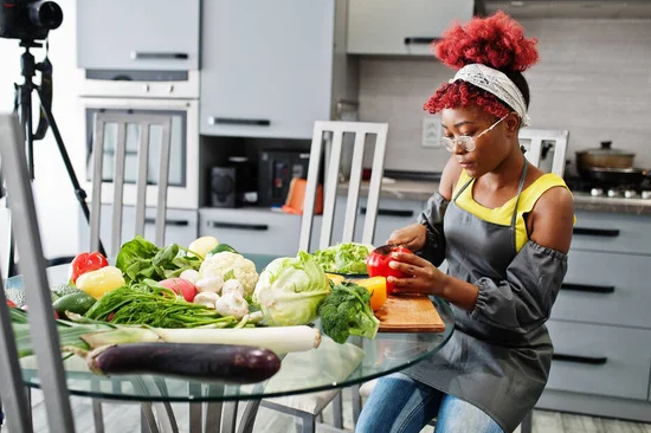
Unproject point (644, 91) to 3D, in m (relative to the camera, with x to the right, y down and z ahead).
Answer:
(1.44, -0.56, 3.06)

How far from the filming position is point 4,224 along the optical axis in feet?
12.1

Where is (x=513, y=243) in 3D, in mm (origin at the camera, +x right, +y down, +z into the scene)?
(418, 59, 1514)

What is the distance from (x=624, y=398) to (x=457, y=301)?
5.46ft

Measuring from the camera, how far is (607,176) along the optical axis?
2.83 m

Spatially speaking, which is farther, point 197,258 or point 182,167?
point 182,167

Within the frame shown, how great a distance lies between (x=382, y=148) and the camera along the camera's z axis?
229 centimetres

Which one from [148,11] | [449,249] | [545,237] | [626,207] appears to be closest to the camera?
[545,237]

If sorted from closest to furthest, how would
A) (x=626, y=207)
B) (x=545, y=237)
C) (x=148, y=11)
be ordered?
(x=545, y=237) < (x=626, y=207) < (x=148, y=11)

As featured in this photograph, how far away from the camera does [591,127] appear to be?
123 inches

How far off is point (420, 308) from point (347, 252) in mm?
329

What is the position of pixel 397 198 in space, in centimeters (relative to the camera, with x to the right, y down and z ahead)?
(29, -7, 277)

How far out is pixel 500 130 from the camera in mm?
1491

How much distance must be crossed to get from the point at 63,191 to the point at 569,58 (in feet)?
8.59

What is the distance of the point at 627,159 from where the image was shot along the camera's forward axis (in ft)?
9.63

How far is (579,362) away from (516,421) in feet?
4.54

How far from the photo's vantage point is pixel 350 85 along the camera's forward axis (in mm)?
3195

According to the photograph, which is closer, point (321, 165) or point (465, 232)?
point (465, 232)

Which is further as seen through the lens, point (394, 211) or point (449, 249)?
point (394, 211)

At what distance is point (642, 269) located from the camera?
102 inches

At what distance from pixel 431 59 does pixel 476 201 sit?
174 cm

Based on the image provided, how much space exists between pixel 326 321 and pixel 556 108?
2.35 metres

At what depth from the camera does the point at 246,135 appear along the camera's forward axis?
2.97 m
